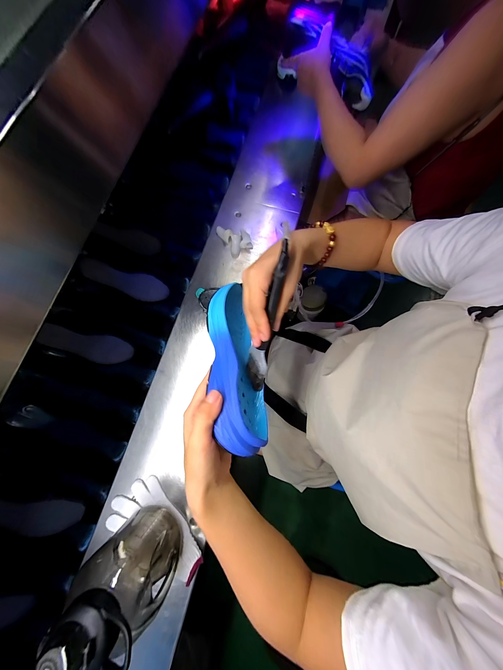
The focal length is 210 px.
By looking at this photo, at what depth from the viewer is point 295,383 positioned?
44.8 centimetres

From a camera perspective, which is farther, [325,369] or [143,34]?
[143,34]

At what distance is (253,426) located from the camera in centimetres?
24.7

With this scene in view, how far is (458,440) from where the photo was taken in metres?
0.152

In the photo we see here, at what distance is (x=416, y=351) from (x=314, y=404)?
0.505 ft

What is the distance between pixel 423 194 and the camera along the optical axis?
521mm

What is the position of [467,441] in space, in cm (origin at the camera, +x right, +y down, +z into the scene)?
(15.2, 7.5, 15.0)

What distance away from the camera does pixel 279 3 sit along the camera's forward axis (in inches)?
39.75

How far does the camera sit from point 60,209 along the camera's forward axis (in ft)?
1.519

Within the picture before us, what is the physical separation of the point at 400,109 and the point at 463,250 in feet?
1.282

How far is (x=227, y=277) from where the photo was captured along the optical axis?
60.4 cm

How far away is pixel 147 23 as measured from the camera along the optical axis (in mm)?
553

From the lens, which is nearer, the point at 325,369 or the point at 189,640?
the point at 325,369

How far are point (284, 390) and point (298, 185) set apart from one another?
65.5 cm

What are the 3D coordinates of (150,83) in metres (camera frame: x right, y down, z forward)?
(-0.310, -0.768, 0.650)

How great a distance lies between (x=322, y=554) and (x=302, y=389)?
1233 millimetres

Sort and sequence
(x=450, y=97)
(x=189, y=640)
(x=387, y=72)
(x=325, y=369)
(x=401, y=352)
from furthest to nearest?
1. (x=189, y=640)
2. (x=387, y=72)
3. (x=450, y=97)
4. (x=325, y=369)
5. (x=401, y=352)

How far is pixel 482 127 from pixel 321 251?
443mm

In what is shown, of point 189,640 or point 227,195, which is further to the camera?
point 189,640

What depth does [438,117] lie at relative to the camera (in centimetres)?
39.1

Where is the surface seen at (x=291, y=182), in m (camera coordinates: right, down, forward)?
(0.129, -0.496, 0.691)

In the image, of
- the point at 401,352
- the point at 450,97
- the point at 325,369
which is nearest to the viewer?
the point at 401,352

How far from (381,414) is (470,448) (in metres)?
0.057
